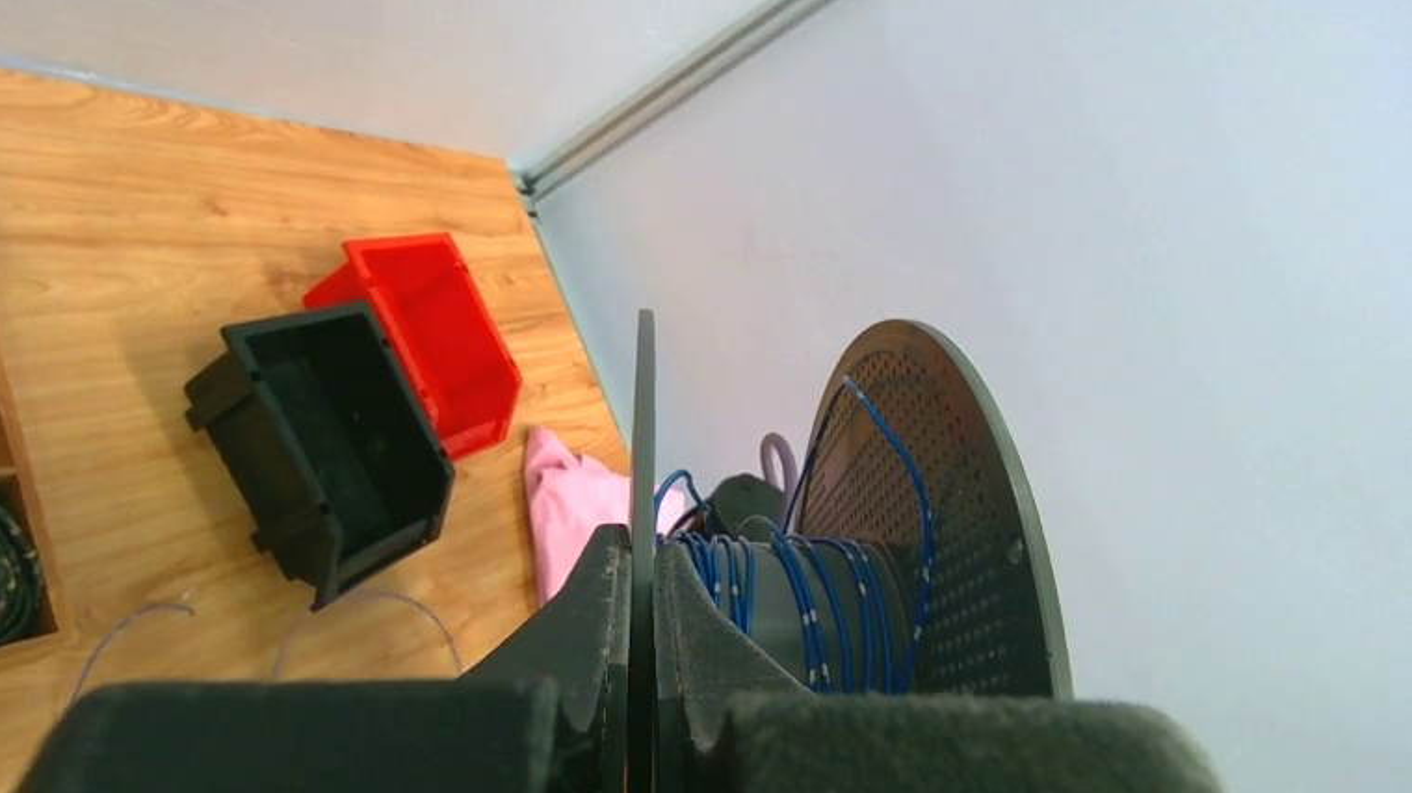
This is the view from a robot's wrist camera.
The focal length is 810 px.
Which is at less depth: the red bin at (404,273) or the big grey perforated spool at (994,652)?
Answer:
the big grey perforated spool
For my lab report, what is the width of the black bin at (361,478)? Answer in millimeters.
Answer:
129 mm
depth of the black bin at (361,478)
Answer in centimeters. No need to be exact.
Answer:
61 cm
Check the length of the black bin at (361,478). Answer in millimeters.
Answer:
184 mm
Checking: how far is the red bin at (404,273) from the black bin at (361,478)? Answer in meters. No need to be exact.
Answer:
0.18 m
